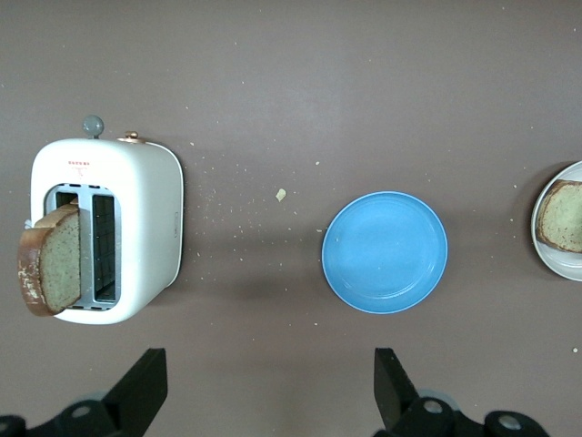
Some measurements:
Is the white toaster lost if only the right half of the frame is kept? yes
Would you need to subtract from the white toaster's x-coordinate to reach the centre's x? no
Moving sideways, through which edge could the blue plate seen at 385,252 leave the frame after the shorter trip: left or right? right
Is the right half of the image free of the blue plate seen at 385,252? no
